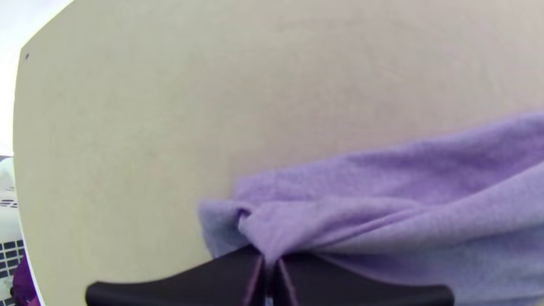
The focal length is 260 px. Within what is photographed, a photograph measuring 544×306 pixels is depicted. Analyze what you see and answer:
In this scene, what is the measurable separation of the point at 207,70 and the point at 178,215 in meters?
0.087

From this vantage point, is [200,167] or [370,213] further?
[200,167]

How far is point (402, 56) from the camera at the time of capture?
137 mm

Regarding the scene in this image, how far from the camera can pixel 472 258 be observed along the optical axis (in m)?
0.108

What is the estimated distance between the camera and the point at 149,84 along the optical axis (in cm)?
15.4

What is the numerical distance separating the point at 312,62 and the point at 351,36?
3.1cm

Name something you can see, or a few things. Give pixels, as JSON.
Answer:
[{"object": "shirt", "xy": [408, 219]}]

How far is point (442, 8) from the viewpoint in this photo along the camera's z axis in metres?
0.136

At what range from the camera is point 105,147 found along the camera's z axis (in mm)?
154

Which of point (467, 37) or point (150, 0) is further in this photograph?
point (150, 0)

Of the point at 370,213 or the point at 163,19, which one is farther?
the point at 163,19

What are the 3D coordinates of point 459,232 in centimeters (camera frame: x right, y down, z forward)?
(9.7, 3.8, 10.6)

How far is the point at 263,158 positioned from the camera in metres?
0.140

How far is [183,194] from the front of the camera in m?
0.144

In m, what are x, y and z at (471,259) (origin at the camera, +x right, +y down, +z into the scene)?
(0.113, 0.056, 0.108)

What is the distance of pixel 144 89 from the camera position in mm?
154

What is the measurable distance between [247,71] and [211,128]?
0.126 ft

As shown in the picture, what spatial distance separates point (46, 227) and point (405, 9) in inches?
12.69
